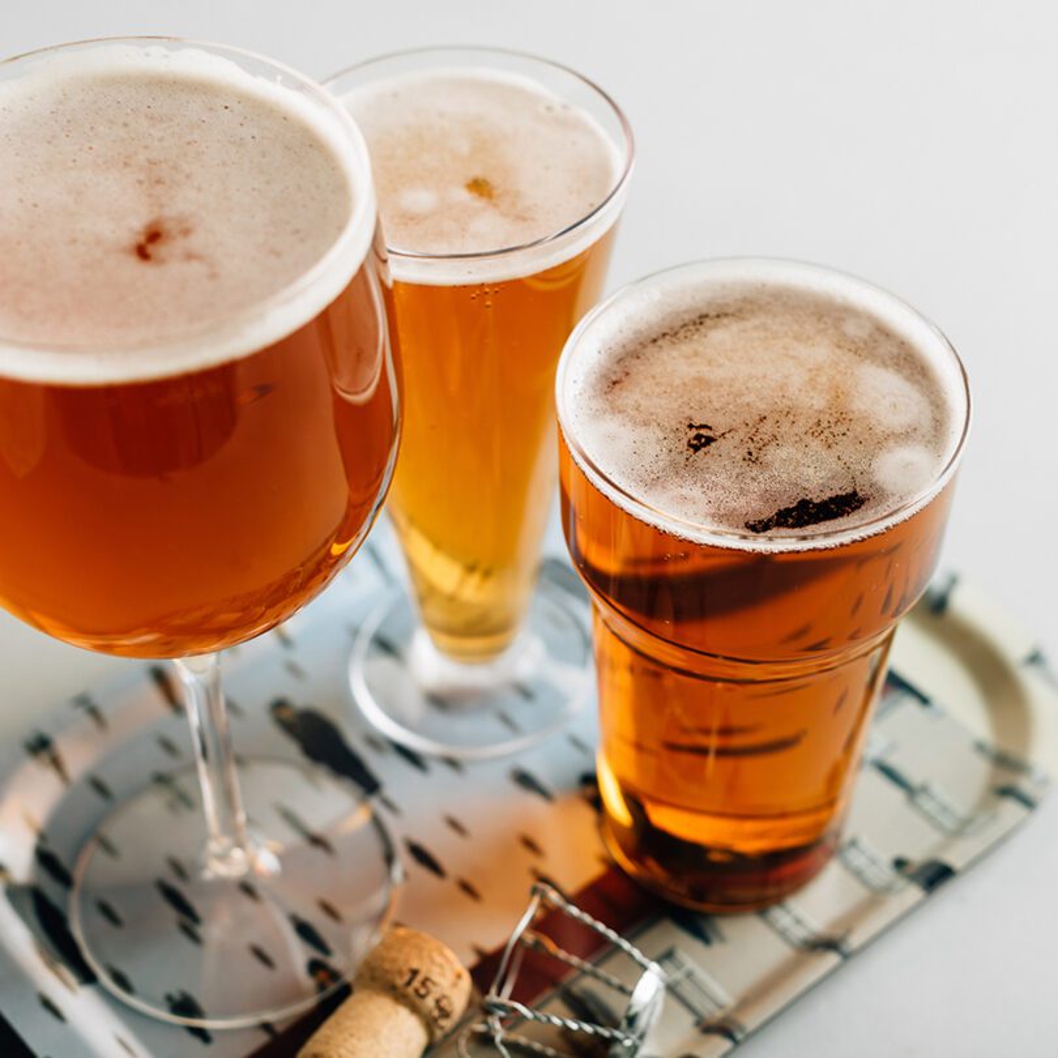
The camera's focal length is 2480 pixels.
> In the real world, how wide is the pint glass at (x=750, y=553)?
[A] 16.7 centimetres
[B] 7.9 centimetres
[B]
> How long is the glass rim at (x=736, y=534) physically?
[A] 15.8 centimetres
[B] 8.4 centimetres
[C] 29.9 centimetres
[B]
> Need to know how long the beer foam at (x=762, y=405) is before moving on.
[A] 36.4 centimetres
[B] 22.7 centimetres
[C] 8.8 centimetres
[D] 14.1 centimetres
[C]
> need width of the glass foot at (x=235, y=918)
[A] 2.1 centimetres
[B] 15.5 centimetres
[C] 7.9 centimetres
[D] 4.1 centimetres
[C]
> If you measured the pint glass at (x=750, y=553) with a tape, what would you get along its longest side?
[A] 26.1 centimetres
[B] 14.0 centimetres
[B]
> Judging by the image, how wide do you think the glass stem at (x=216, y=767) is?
0.8 centimetres
